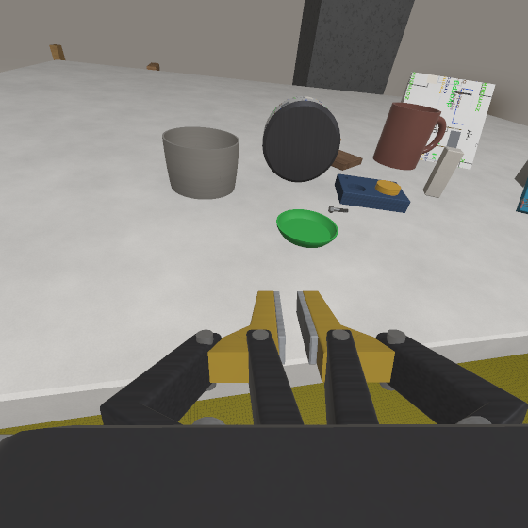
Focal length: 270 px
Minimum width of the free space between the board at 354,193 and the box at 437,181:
4 cm
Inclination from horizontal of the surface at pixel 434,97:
51 degrees
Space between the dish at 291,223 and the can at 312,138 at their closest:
8 cm
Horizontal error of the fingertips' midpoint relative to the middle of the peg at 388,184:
25 cm
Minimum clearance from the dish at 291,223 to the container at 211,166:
7 cm
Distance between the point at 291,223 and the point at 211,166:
9 cm
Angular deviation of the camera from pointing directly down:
51 degrees
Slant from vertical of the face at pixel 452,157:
0 degrees
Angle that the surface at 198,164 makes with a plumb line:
2 degrees
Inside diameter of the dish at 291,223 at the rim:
5 cm
